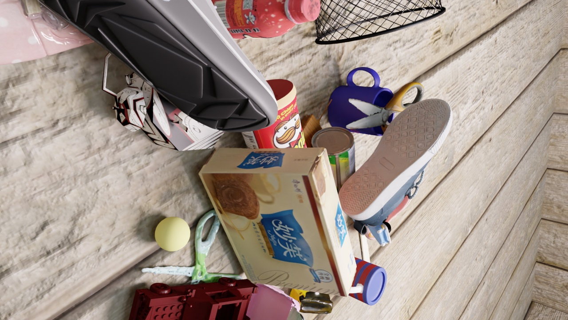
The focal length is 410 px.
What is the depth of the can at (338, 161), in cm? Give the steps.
Edges: (318, 130), (346, 179)
Real span across the view ≈ 9.2 cm
Apparent span = sqrt((346 - 318)^2 + (179 - 130)^2) = 56 px
Distance from the camera = focal length * real span / apparent span = 410 * 9.2 / 56 = 67.4 cm
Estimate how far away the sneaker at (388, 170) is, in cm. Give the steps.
Edges: (444, 101), (353, 220)
Real span across the view ≈ 23.1 cm
Apparent span = sqrt((444 - 353)^2 + (220 - 101)^2) = 150 px
Distance from the camera = focal length * real span / apparent span = 410 * 23.1 / 150 = 63.1 cm
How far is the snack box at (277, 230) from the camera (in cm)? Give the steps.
Edges: (216, 150), (346, 295)
Real span across the view ≈ 25.3 cm
Apparent span = sqrt((346 - 216)^2 + (295 - 150)^2) = 195 px
Distance from the camera = focal length * real span / apparent span = 410 * 25.3 / 195 = 53.2 cm
